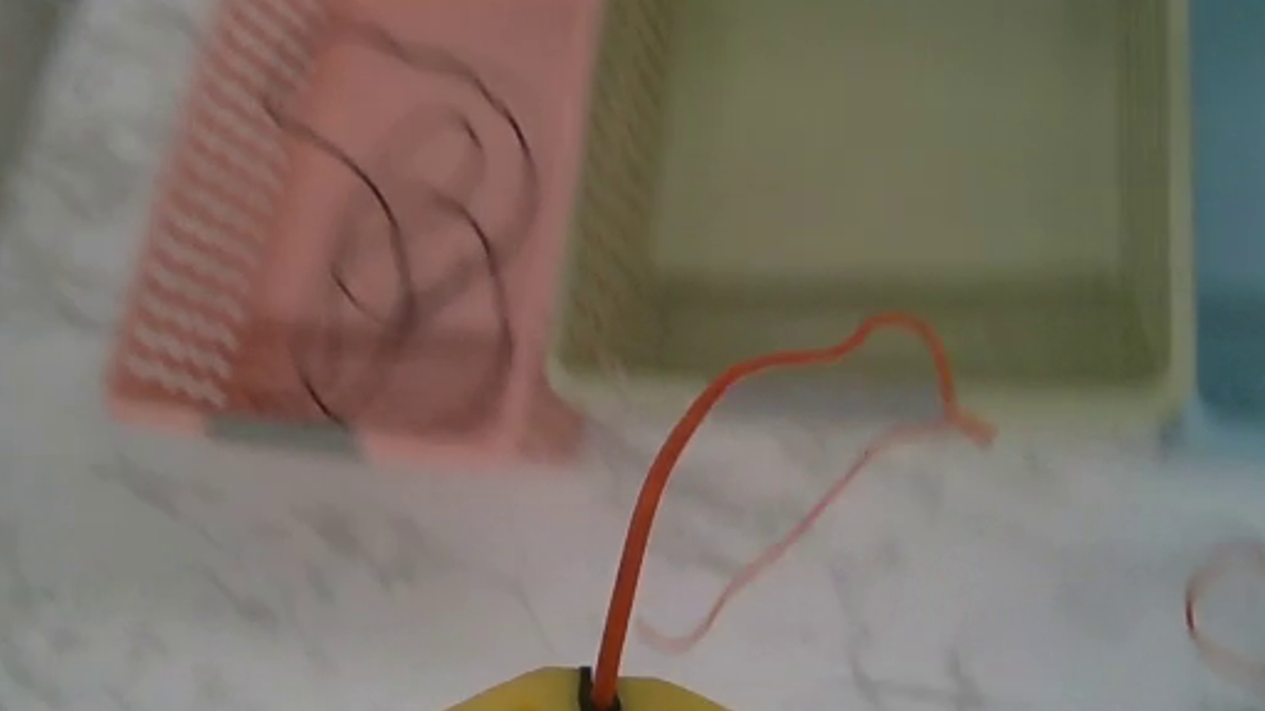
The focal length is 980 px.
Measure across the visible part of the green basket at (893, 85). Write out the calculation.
Actual size ≈ 21.1 cm
Edges: (596, 88), (1184, 88)
Size in the image = 1184 − 596 = 588 px
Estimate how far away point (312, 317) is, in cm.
50.6
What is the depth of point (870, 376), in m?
0.40
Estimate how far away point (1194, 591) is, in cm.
34.0
